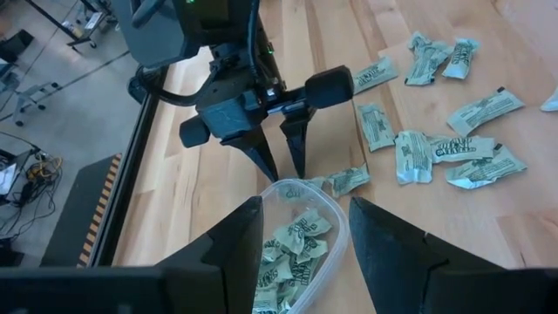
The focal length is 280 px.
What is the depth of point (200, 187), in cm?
38.3
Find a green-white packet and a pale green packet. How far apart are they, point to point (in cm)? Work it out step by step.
Green-white packet: at (483, 110), depth ~ 26.0 cm
Pale green packet: at (375, 122), depth ~ 30.5 cm
Gap across the image ~ 8.6 cm
Depth gap = 30.5 - 26.0 = 4.5 cm
Straight-line distance = sqrt(gap across the image**2 + depth gap**2) = sqrt(8.6**2 + 4.5**2) = 9.7 cm
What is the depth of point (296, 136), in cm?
28.6
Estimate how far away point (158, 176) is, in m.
0.433
